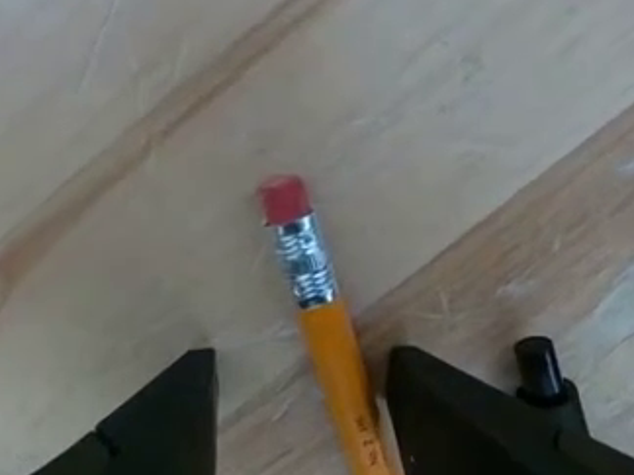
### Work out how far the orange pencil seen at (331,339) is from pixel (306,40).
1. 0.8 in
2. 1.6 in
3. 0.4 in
2.

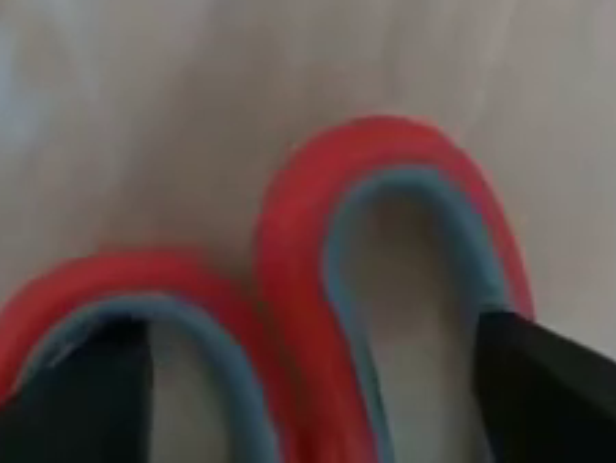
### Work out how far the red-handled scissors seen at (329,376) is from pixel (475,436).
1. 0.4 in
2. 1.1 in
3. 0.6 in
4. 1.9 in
2.

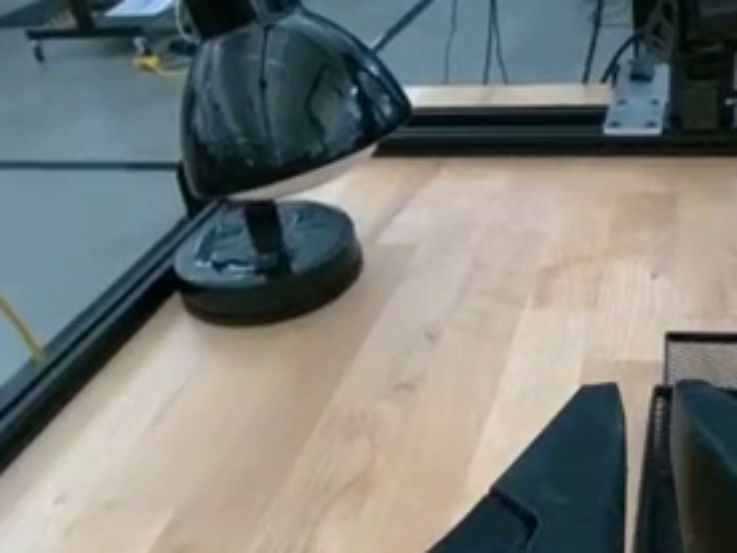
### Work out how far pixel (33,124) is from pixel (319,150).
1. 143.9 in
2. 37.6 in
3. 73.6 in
1.

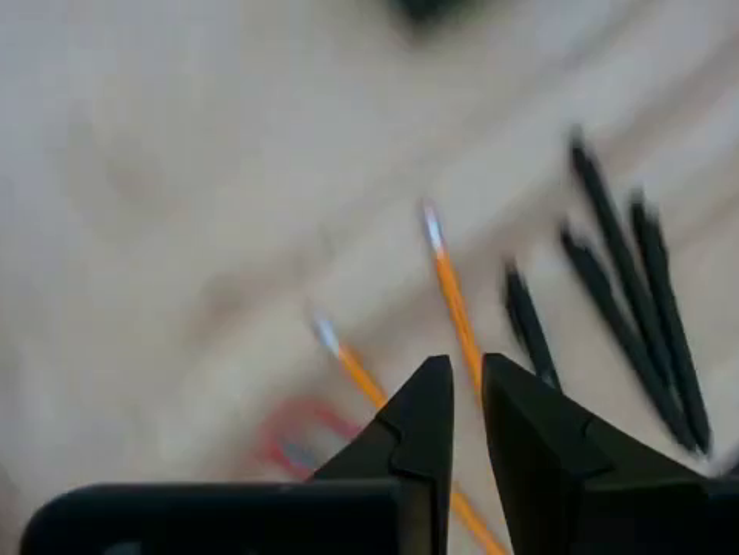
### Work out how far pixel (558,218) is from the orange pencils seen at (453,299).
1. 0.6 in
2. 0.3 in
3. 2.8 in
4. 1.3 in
3.

